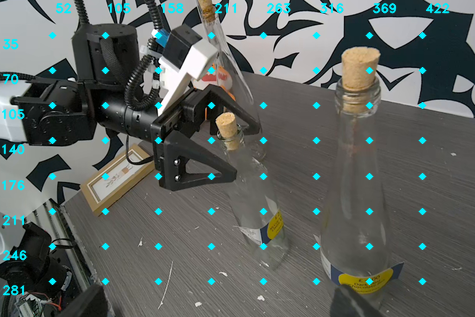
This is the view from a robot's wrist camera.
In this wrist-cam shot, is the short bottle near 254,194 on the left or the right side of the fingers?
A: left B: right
B: right
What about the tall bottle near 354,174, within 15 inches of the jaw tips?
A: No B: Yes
B: Yes
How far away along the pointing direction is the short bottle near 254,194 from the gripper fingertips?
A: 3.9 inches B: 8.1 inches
B: 8.1 inches
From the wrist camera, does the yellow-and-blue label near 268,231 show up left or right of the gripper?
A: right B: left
A: right
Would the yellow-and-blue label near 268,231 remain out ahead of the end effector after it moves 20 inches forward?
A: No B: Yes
A: No
